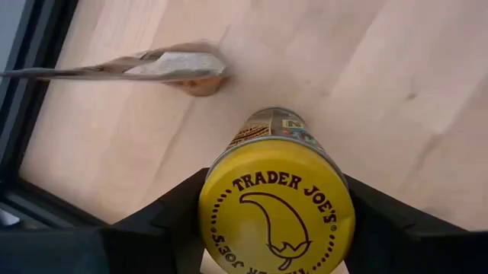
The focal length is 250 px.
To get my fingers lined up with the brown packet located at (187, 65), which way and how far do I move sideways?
Left: 4.1 cm.

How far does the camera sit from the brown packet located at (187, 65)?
About 12.8 cm.

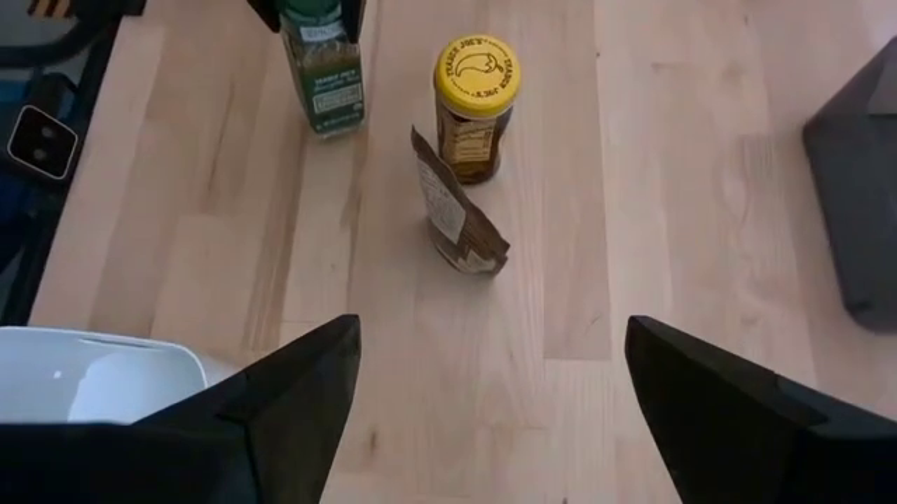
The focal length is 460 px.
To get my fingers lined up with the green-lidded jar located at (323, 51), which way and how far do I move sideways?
Left: 8.8 cm.

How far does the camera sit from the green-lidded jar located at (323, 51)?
About 27.1 cm.

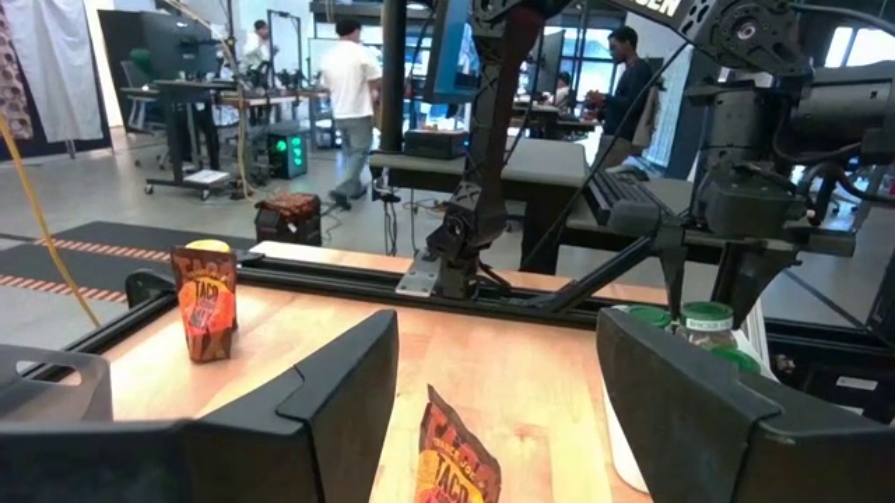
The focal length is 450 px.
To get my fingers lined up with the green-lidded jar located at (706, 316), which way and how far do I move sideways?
Right: 20.9 cm.

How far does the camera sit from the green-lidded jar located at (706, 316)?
About 38.9 cm.

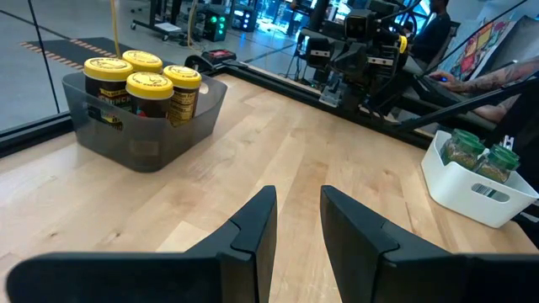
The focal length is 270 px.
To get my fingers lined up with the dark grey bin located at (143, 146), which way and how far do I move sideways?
Left: 16.0 cm.

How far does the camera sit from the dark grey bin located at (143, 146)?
About 31.7 cm.

